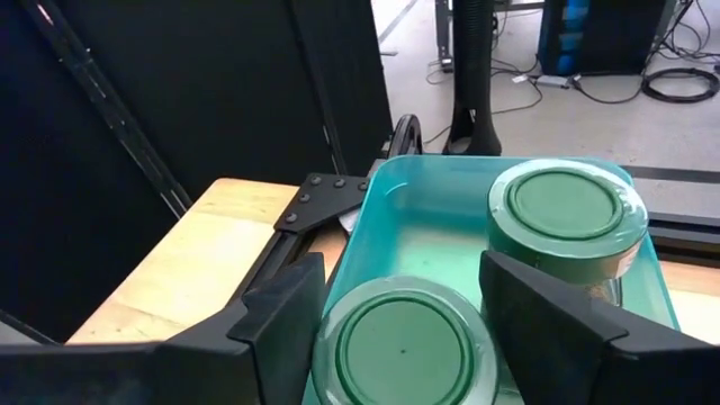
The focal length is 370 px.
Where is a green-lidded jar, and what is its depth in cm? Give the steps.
Position in the image: (403, 352)
Edges: (316, 340), (491, 340)
Span in pixels = 491 - 316 = 175 px
Real span ≈ 4.0 cm
Distance from the camera = focal length · real span / span in pixels = 370 · 4.0 / 175 = 8.5 cm
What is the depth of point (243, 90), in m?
0.939
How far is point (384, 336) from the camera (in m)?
0.084
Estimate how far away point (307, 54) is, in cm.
108.2
